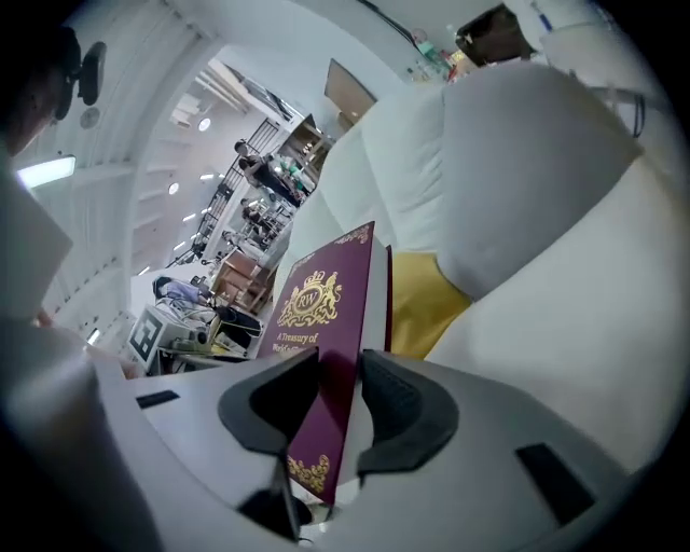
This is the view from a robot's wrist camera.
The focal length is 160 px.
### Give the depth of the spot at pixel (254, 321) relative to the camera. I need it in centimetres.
The camera is 158.8 centimetres from the spot at pixel (254, 321).

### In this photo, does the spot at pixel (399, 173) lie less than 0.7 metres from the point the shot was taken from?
Yes.

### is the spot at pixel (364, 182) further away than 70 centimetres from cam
No.

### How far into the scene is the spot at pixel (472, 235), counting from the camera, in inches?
I'd estimate 7.7 inches.

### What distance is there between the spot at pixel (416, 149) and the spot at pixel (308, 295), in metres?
My estimate is 0.308 metres.

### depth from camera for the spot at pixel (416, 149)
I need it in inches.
Estimated at 9.3 inches.

